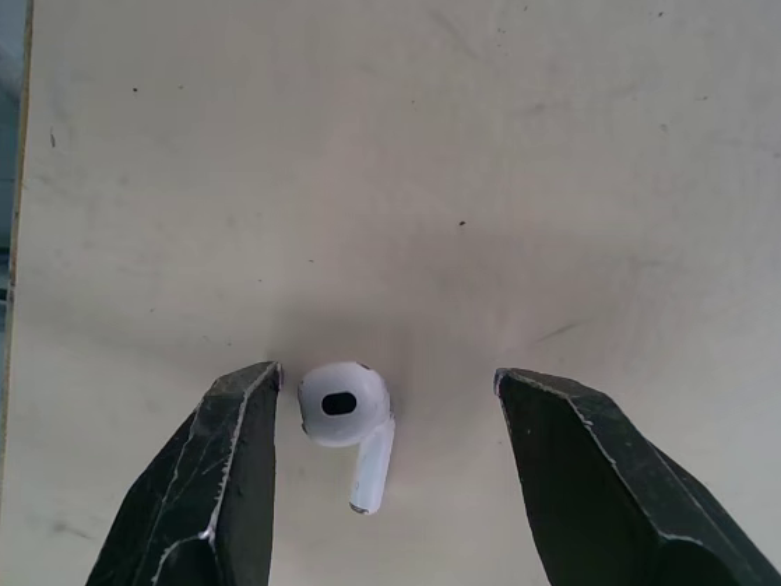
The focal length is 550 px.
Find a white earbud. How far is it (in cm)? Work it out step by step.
Pixel: (345, 400)
Opposite edges: (322, 444), (393, 430)
Span in pixels = √((393 − 322)² + (444 − 430)²) = 72 px
Real span ≈ 1.4 cm
Depth = focal length × real span / span in pixels = 550 × 1.4 / 72 = 10.7 cm
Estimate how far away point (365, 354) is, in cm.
9.9
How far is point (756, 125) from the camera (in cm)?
9.2
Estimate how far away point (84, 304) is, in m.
0.096
